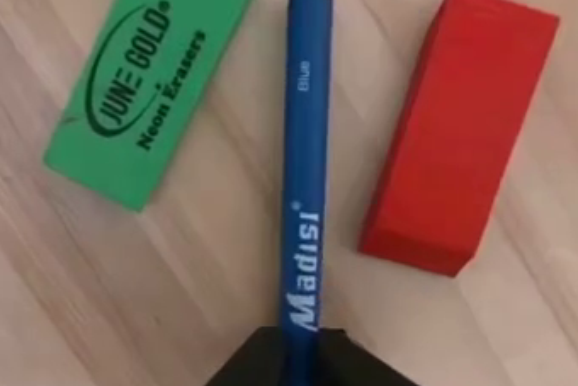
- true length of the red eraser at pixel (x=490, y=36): 0.048 meters
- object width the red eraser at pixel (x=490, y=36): 0.021 meters
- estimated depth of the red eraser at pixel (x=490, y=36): 0.095 meters
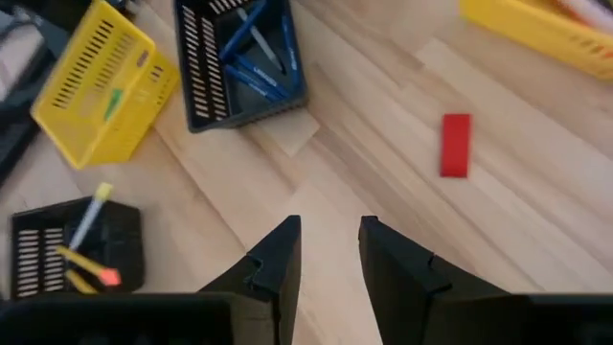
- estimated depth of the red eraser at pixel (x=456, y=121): 0.242 meters
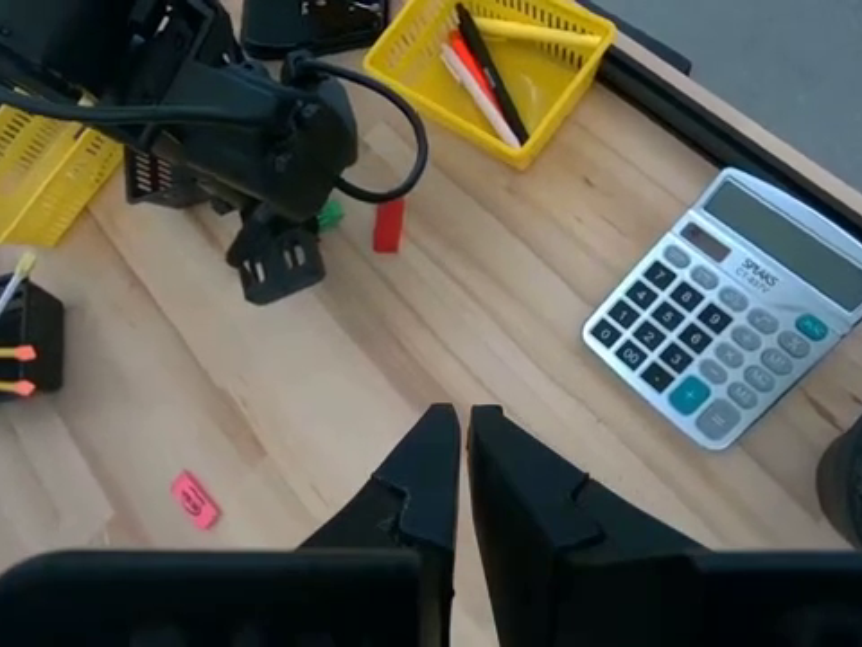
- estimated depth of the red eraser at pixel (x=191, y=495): 0.468 meters
